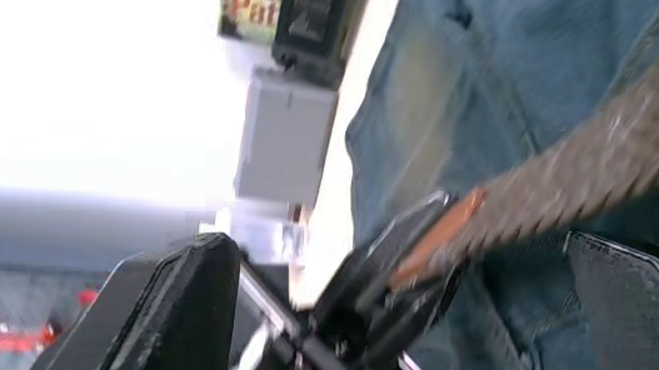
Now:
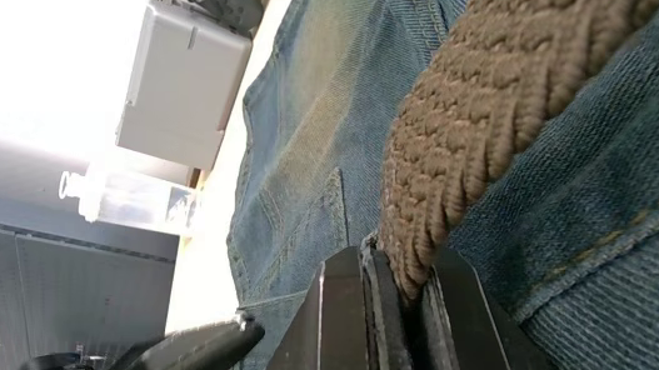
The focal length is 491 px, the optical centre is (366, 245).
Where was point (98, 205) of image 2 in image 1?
hidden
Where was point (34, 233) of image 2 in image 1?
hidden
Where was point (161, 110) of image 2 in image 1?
[270, 162]
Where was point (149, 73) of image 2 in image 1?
[258, 133]
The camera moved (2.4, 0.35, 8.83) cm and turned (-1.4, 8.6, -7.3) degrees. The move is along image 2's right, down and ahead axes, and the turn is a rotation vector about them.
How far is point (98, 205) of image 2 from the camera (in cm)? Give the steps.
Same point in image 1: hidden, so can't triangulate
Depth ≈ 62.0 cm
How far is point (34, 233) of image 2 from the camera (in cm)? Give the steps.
Same point in image 1: hidden, so can't triangulate
Depth ≈ 83.8 cm
